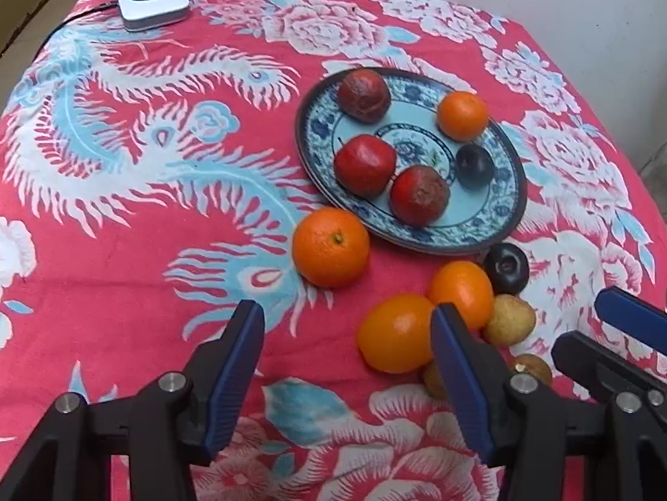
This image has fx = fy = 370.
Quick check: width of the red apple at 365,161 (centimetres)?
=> The red apple at 365,161 is approximately 2.8 centimetres in width.
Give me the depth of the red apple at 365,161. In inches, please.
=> Relative to the camera, the red apple at 365,161 sits at a depth of 7.0 inches.
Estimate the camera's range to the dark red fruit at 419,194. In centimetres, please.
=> The dark red fruit at 419,194 is at a depth of 17.6 centimetres.
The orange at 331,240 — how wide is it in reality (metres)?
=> The orange at 331,240 is approximately 0.032 metres in width.
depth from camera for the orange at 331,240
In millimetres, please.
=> The orange at 331,240 is at a depth of 151 millimetres.
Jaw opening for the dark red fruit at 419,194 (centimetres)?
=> For the dark red fruit at 419,194, the width is 3.0 centimetres.
